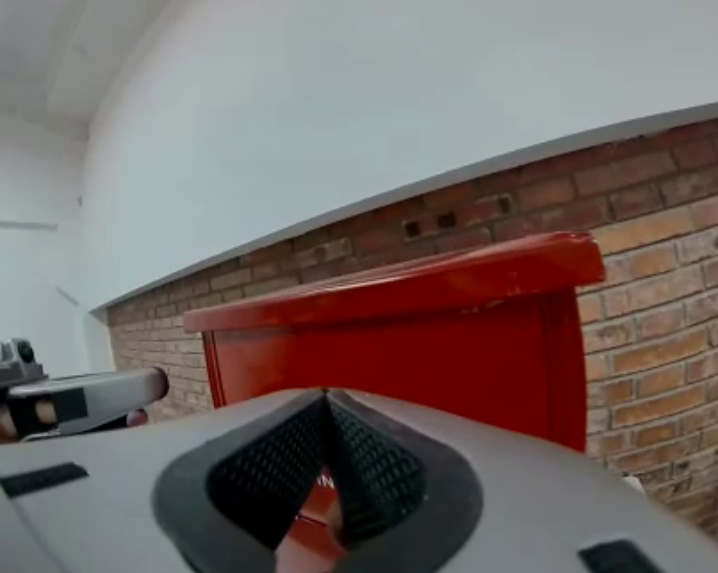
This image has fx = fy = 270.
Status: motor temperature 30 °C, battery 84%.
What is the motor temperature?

The motor temperature is 30 °C.

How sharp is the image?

Slightly soft and blurry

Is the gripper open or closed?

Closed at the tips

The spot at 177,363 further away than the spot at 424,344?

yes

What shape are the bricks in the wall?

The bricks are rectangular.

